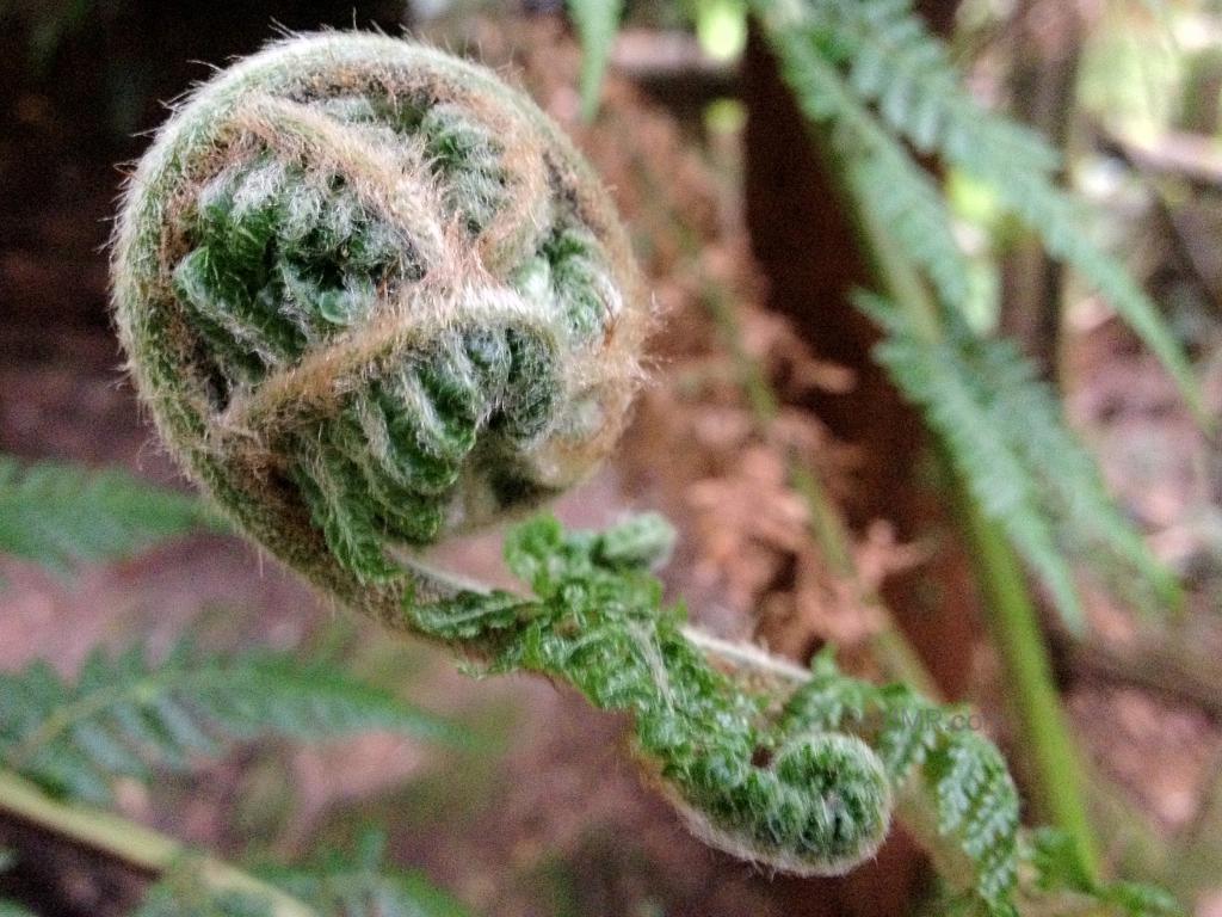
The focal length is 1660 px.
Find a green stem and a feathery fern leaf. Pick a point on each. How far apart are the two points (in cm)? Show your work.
Green stem: at (981, 530), depth ≈ 40.9 cm
Feathery fern leaf: at (1022, 460), depth ≈ 39.6 cm
Offset across the image ≈ 1.9 cm
Depth offset = 40.9 - 39.6 = 1.3 cm
Distance = sqrt(offset across the image^2 + depth offset^2) = sqrt(1.9^2 + 1.3^2) = 2.3 cm
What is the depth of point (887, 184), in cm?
37.0
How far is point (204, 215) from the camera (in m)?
0.243
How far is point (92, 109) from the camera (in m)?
0.492
